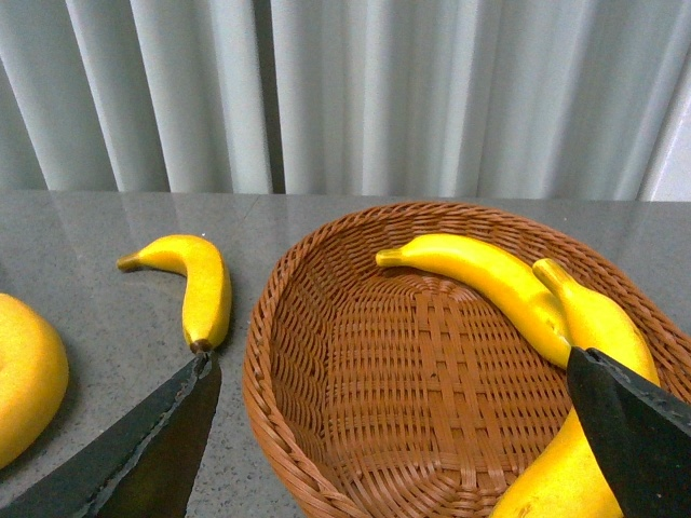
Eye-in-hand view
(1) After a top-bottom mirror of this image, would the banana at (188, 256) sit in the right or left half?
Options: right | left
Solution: left
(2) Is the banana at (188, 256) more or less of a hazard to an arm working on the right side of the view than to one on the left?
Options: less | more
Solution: less
